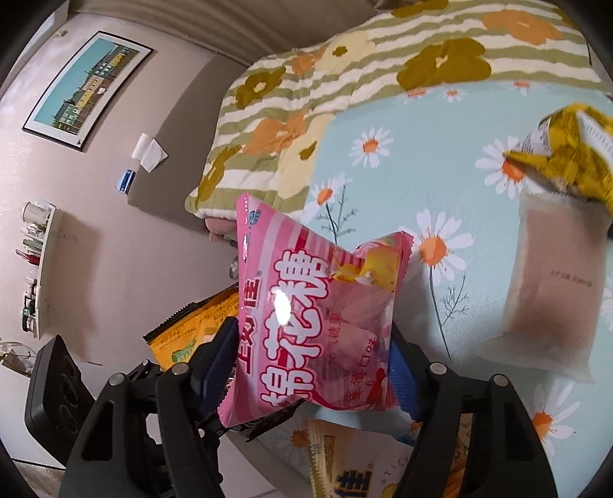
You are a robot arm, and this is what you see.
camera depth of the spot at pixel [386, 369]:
9.6 cm
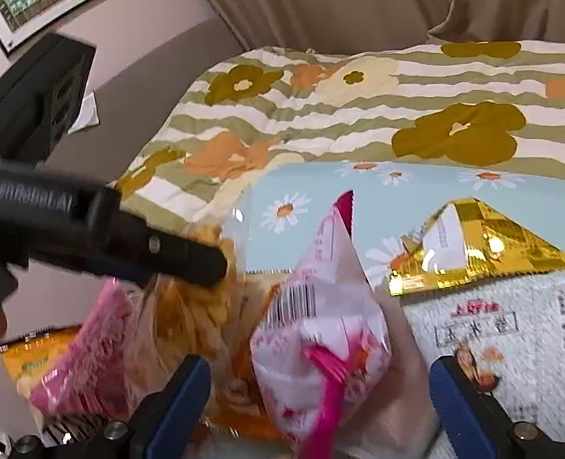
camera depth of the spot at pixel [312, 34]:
145.2 cm
